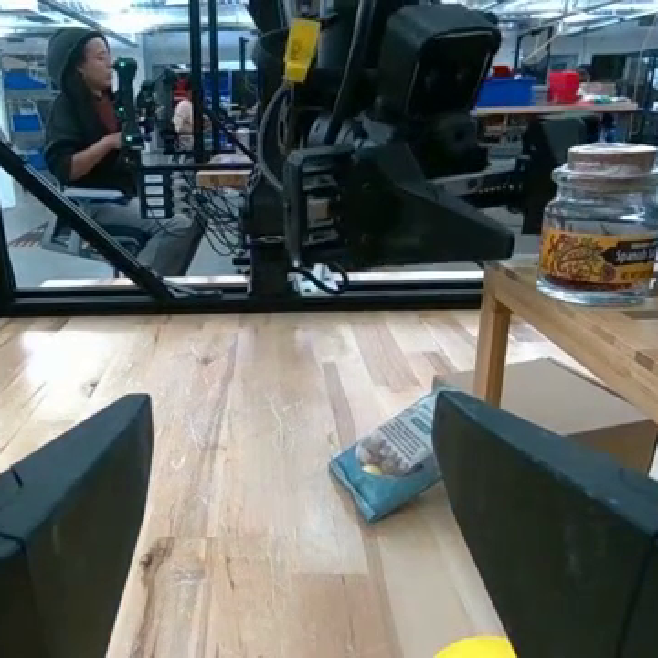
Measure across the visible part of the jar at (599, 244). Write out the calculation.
Real size ≈ 6.1 cm
Opposite edges: (591, 303), (613, 146)
Size in the image = sqrt((613 - 591)^2 + (303 - 146)^2) = 159 px
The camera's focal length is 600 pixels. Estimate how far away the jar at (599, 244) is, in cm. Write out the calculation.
Depth = focal length * real size / size in the image = 600 * 6.1 / 159 = 23.0 cm
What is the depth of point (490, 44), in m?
0.28
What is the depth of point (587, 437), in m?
0.38
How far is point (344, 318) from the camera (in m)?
0.76
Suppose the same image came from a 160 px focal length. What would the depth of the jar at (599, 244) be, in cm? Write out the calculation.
Depth = focal length * real size / size in the image = 160 * 6.1 / 159 = 6.1 cm
